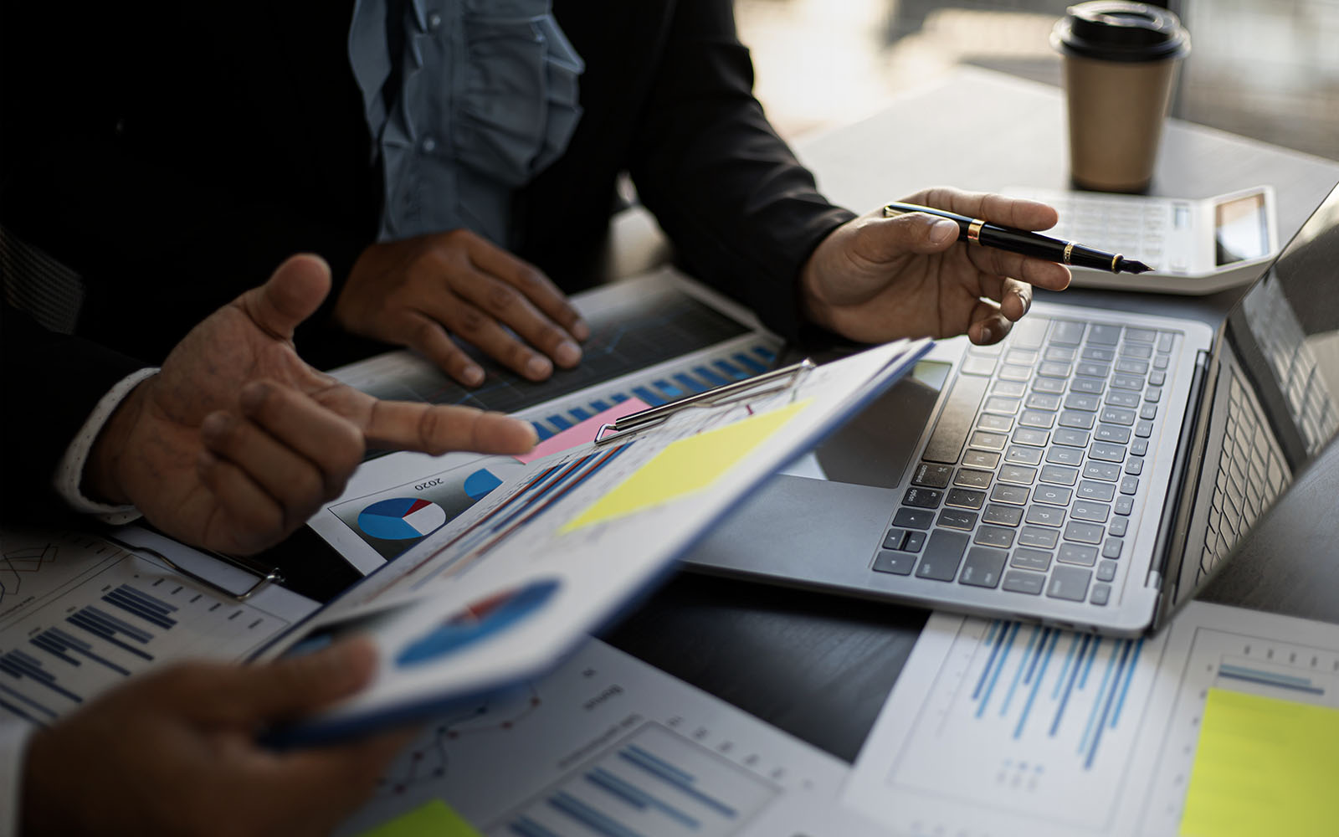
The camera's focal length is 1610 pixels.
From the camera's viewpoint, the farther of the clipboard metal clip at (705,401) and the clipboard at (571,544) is the clipboard metal clip.
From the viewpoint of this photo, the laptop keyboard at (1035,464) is 784mm away.
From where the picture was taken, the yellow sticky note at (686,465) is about 633mm away.
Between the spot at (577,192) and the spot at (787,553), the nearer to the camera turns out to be the spot at (787,553).
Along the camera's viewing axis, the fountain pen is 834mm out.
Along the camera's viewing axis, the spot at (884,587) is 714mm out.
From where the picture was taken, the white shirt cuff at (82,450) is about 773mm away.
